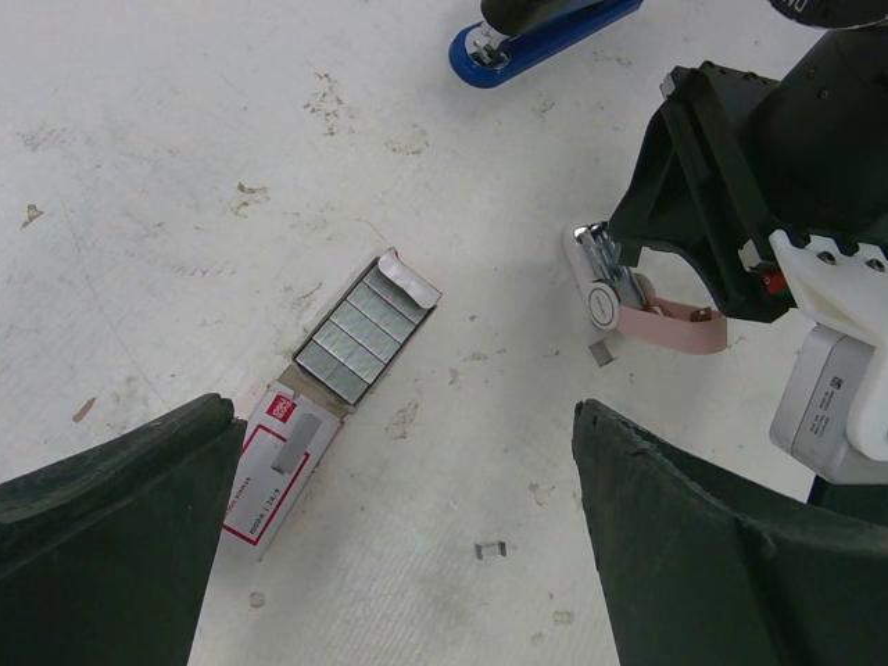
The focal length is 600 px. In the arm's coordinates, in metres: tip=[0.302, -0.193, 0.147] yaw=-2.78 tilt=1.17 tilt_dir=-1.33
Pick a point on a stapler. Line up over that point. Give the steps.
Stapler: pixel (518, 31)
Where the gripper would land: (332, 451)
Gap right in the image ≈ 0.081 m
Gap up in the image ≈ 0.215 m
Image right, in the arm's axes = (cos(yaw), sin(yaw)) = (cos(-2.78), sin(-2.78)) = (-0.935, -0.354)
Image up, in the arm's axes = (-sin(yaw), cos(yaw)) = (0.354, -0.935)
Move = gap right × image right + gap up × image up = 0.081 × (-0.935, -0.354) + 0.215 × (0.354, -0.935) = (0.000, -0.230) m
New position = tip + move = (0.302, -0.193) + (0.000, -0.230) = (0.302, -0.423) m
Length of the move = √(0.000² + (-0.230)²) = 0.230 m
Lined up before moving (within 0.02 m)? 0.230 ≥ 0.02, so no
